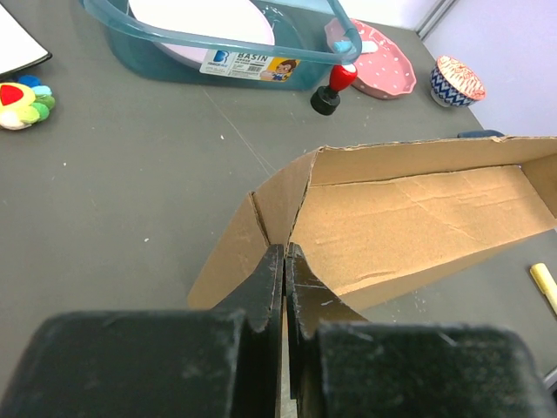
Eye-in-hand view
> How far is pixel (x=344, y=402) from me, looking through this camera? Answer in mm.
29 millimetres
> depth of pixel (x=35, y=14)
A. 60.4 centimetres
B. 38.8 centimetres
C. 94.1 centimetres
B
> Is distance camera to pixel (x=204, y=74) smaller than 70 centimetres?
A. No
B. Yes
B
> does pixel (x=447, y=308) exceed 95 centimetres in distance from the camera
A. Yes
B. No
B
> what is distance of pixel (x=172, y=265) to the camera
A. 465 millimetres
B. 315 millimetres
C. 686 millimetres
B
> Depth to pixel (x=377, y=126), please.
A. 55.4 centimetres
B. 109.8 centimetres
A
